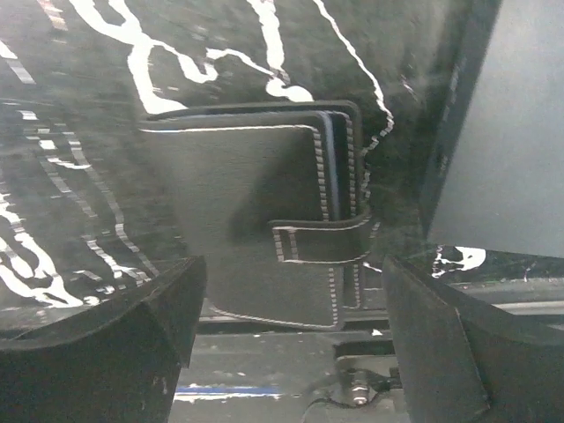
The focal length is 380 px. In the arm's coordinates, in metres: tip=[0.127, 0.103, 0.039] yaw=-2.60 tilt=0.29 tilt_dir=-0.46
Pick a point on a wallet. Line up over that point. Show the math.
Wallet: at (257, 163)
Spot straight below the gripper: (296, 249)
Offset right in the image ≈ -0.016 m
Offset up in the image ≈ 0.036 m
Image right, in the arm's axes = (cos(yaw), sin(yaw)) = (cos(-2.60), sin(-2.60)) = (-0.857, -0.516)
Image up, in the arm's axes = (-sin(yaw), cos(yaw)) = (0.516, -0.857)
Move = offset right × image right + offset up × image up = -0.016 × (-0.857, -0.516) + 0.036 × (0.516, -0.857) = (0.032, -0.023) m
New position = tip + move = (0.127, 0.103) + (0.032, -0.023) = (0.159, 0.080) m
Distance to move = √(0.032² + (-0.023)²) = 0.039 m
Lined up to begin with (within 0.02 m)? 0.039 ≥ 0.02, so no
